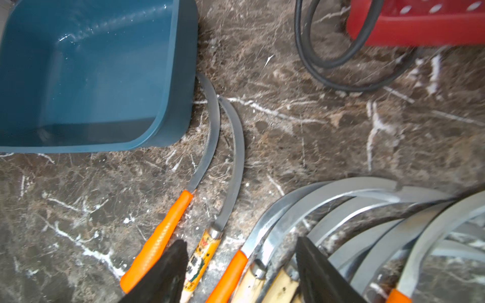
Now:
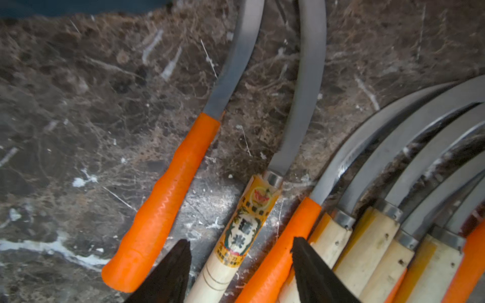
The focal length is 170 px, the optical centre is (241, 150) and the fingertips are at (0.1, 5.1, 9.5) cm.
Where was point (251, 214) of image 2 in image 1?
[198, 253]
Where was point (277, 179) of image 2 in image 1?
[216, 233]
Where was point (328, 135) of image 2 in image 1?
[253, 209]
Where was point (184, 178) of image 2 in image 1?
[170, 225]
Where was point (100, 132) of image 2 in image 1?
[142, 195]
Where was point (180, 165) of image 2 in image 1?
[169, 217]
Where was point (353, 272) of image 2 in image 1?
out of view
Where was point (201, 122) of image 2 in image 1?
[183, 194]
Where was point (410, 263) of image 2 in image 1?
out of view
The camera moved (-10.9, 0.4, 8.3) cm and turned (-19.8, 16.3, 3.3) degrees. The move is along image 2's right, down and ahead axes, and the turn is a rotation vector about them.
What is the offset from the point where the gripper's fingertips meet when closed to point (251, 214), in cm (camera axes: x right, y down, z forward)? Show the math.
In image 1: (198, 253)
Lens distortion: small
Without the rotation = (198, 253) rotated by (19.8, -16.3, -3.3) degrees = (156, 194)
Shift in x = 156 − 251 = -95 px
Pixels from centre = 156 − 241 = -85 px
Depth = (focal length × move right − pixels from centre × move ahead) / shift = (170 × (-10.9) − (-85) × 8.3) / (-95) = (-1853 − (-705.5)) / (-95) = -1147.5 / (-95) = 12.1 cm
Right of the camera ≈ 0.7 cm
Down from the camera ≈ 4.2 cm
From the fingertips = (right, down, depth) − fingertips = (0.7, 4.2, 12.1) − (0.1, 5.1, 9.5) = (0.6, -0.9, 2.6) cm
If I closed now, would that point be between the fingertips? no
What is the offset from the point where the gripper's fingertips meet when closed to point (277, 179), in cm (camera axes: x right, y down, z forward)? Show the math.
In image 1: (216, 233)
Lens distortion: small
Without the rotation = (216, 233) rotated by (19.8, -16.3, -3.3) degrees = (171, 174)
Shift in x = 171 − 277 = -106 px
Pixels from centre = 171 − 241 = -70 px
Depth = (focal length × move right − pixels from centre × move ahead) / shift = (170 × (-10.9) − (-70) × 8.3) / (-106) = (-1853 − (-581)) / (-106) = -1272 / (-106) = 12.0 cm
Right of the camera ≈ 2.6 cm
Down from the camera ≈ 1.9 cm
From the fingertips = (right, down, depth) − fingertips = (2.6, 1.9, 12.0) − (0.1, 5.1, 9.5) = (2.5, -3.2, 2.5) cm
If I closed now, would that point be between the fingertips? no
